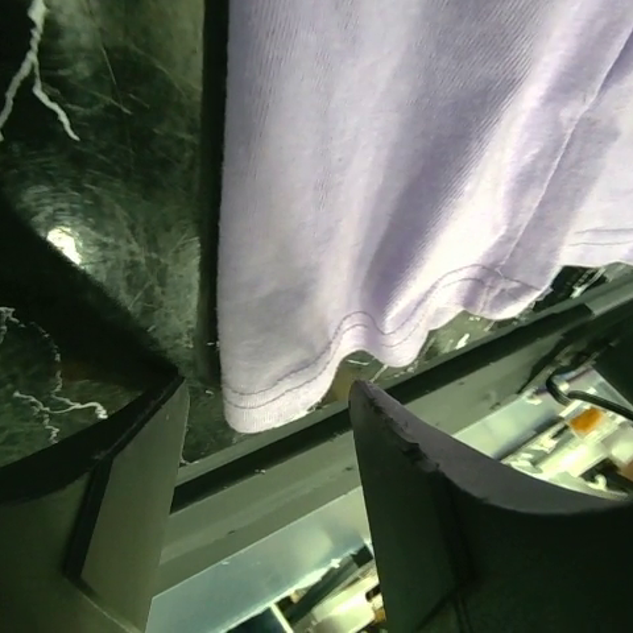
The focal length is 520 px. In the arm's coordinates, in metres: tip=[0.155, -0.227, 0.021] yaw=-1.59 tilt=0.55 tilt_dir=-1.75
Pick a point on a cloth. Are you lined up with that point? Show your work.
Cloth: pixel (431, 152)
Spot straight below the gripper: (264, 387)
Gap right in the image ≈ 0.042 m
Gap up in the image ≈ 0.065 m
Image right, in the arm's axes = (cos(yaw), sin(yaw)) = (cos(-1.59), sin(-1.59)) = (-0.019, -1.000)
Image up, in the arm's axes = (-sin(yaw), cos(yaw)) = (1.000, -0.019)
Move = gap right × image right + gap up × image up = 0.042 × (-0.019, -1.000) + 0.065 × (1.000, -0.019) = (0.064, -0.043) m
Target = tip + move = (0.155, -0.227) + (0.064, -0.043) = (0.219, -0.270) m
Distance to move = √(0.064² + (-0.043)²) = 0.077 m
Lined up (within 0.02 m)? 0.077 ≥ 0.02, so no
